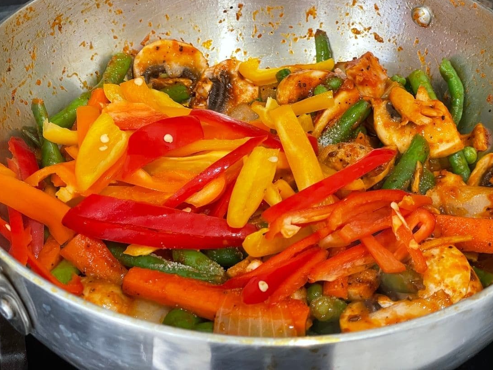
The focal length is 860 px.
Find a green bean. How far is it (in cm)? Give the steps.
Pixel: (158, 264)
Endpoints: (108, 249), (220, 282)
Size in pixels = sqrt((220 - 108)**2 + (282 - 249)**2) = 117 px
True size ~ 5.8 cm
Distance from the camera = focal length * true size / size in pixels = 860 * 5.8 / 117 = 42.6 cm
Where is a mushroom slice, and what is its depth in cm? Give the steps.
Pixel: (169, 64)
Endpoints: (132, 63), (208, 64)
Size in pixels = sqrt((208 - 132)**2 + (64 - 63)**2) = 76 px
True size ~ 4.8 cm
Distance from the camera = focal length * true size / size in pixels = 860 * 4.8 / 76 = 54.3 cm
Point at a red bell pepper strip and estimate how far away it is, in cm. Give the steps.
Pixel: (330, 184)
Endpoints: (264, 217), (393, 150)
Size in pixels = sqrt((393 - 264)**2 + (217 - 150)**2) = 145 px
True size ~ 7.2 cm
Distance from the camera = focal length * true size / size in pixels = 860 * 7.2 / 145 = 42.7 cm
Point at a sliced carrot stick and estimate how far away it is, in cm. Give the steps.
Pixel: (175, 291)
Endpoints: (123, 278), (239, 299)
Size in pixels = sqrt((239 - 123)**2 + (299 - 278)**2) = 118 px
True size ~ 5.6 cm
Distance from the camera = focal length * true size / size in pixels = 860 * 5.6 / 118 = 40.8 cm
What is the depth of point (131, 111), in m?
0.463
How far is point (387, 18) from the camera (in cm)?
55.2
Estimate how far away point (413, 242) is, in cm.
40.3
